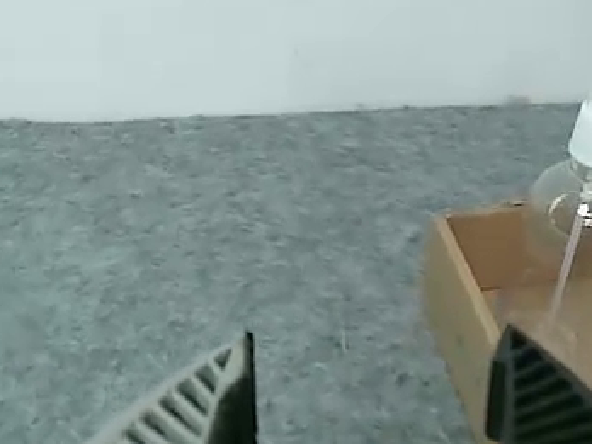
From the camera's point of view, which is nearer: pixel column 128, row 288 or pixel column 580, row 7?
pixel column 128, row 288

Which lies at a shorter distance from the camera: pixel column 33, row 295 or pixel column 104, row 186?
pixel column 33, row 295

camera to pixel column 7, row 142 distance pls
about 42.6 centimeters

what is distance between pixel column 7, row 142 and pixel column 138, row 279
about 12.9 centimeters

Need depth of pixel column 138, row 279 from the camera.
about 35.6 centimeters

Could you estimate how far pixel column 417, row 381 is from the camera?
about 31.5 centimeters

